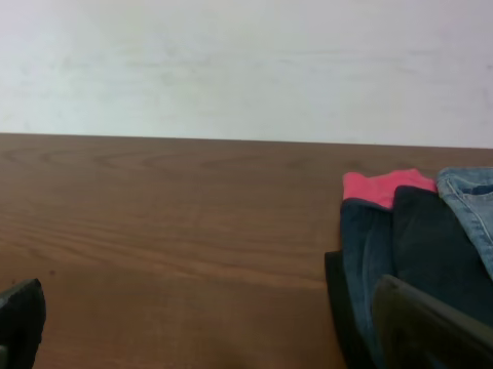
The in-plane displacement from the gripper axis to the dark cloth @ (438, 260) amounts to 19.4 cm right and 10.3 cm down.
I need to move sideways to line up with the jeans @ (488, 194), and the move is 30.6 cm right.
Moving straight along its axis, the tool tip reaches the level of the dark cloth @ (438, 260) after 15.4 cm.
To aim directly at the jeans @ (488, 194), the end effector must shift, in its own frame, down.
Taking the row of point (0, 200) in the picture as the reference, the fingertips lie below it.
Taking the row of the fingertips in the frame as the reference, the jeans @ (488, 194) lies above it.
